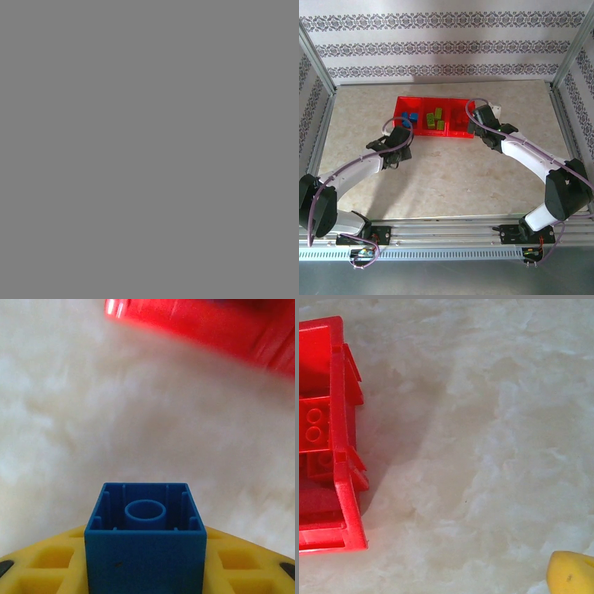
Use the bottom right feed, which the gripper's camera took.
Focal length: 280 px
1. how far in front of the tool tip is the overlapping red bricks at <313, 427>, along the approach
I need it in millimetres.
146 millimetres
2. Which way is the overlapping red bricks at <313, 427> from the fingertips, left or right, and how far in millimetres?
79 millimetres left
